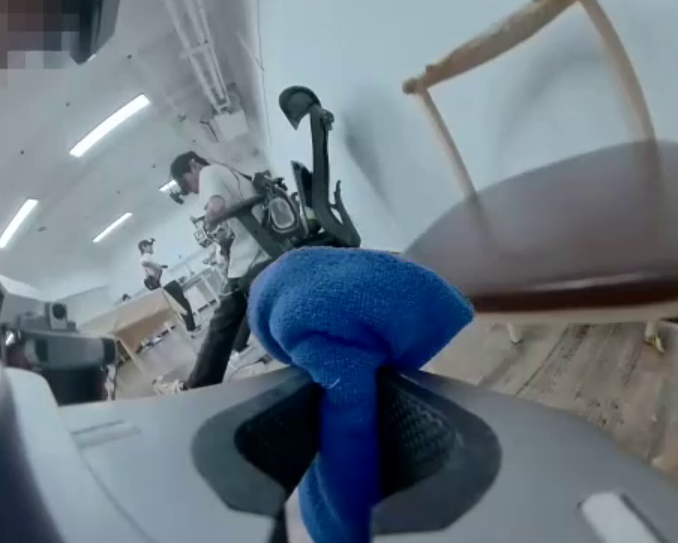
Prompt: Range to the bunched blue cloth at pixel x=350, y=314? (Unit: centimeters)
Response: Its depth is about 8.6 cm.

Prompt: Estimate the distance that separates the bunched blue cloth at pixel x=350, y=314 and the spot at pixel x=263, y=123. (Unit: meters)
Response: Best guess: 3.941 m.

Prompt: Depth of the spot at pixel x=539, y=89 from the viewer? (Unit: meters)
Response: Roughly 0.281 m.

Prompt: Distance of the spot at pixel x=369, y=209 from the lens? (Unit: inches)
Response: Depth: 58.8 in.

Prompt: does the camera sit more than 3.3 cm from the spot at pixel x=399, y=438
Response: Yes.

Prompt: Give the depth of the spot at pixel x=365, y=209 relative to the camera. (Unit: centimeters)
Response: The depth is 157.1 cm.

